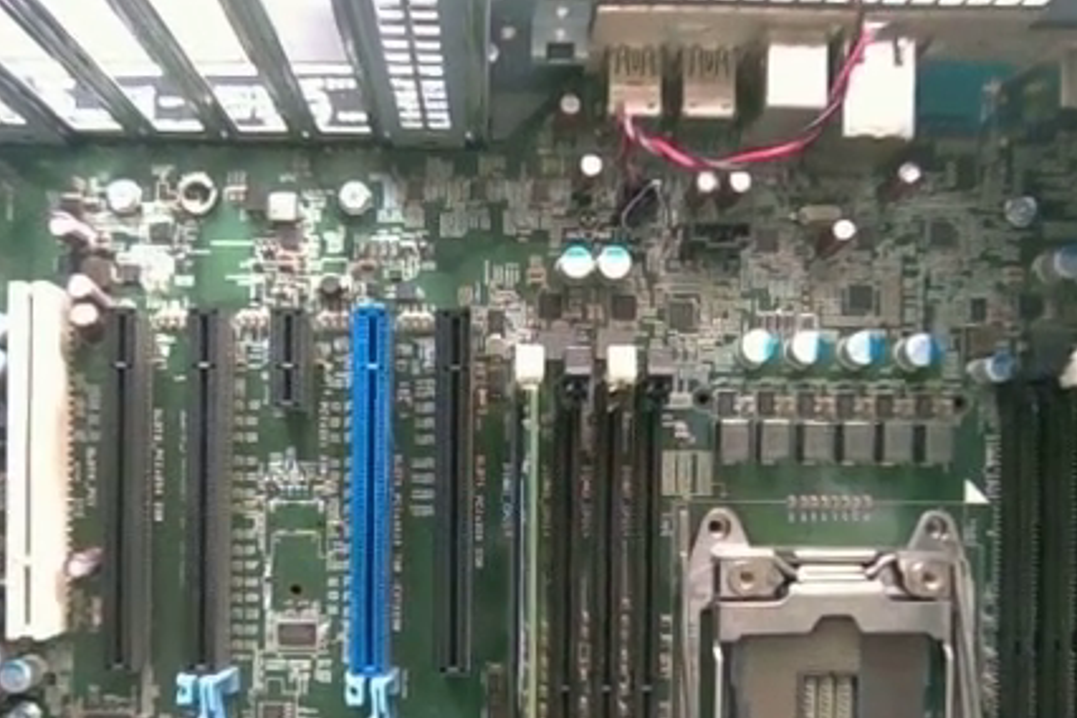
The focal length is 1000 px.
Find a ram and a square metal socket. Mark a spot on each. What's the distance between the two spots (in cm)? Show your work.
Ram: pixel (529, 681), depth ≈ 23.2 cm
Square metal socket: pixel (827, 681), depth ≈ 25.3 cm
Difference in the image plane ≈ 7.7 cm
Depth difference = 25.3 − 23.2 = 2.1 cm
Total distance = √(difference in the image plane² + depth difference²) = √(7.7² + 2.1²) = 8.0 cm
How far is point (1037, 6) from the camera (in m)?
0.219
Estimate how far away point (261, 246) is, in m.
0.253
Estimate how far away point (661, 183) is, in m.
0.254
